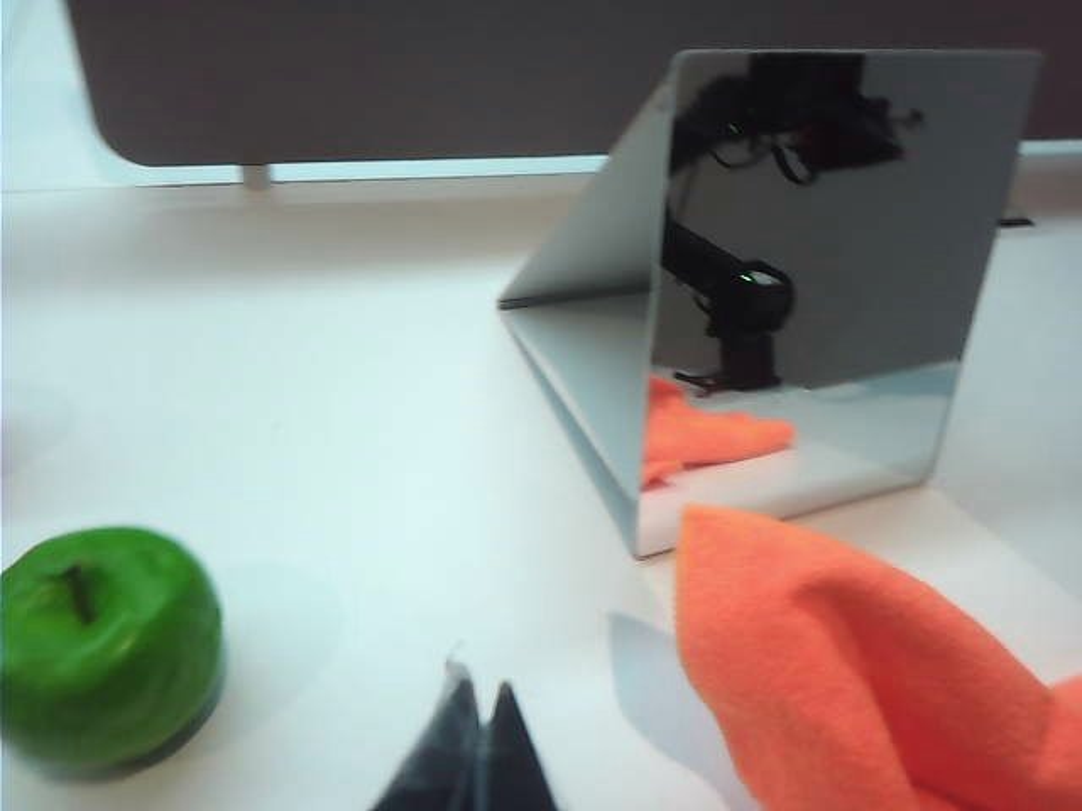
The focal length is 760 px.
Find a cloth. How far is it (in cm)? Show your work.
Pixel: (846, 658)
Endpoints: (680, 658), (1016, 658)
Span in pixels = 1016 - 680 = 336 px
Physical span ≈ 11.0 cm
Distance = focal length · physical span / span in pixels = 760 · 11.0 / 336 = 24.9 cm
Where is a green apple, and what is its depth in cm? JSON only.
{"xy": [105, 646], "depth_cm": 25.1}
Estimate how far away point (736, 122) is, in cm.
29.8
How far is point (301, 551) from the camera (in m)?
0.365
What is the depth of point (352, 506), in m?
0.388
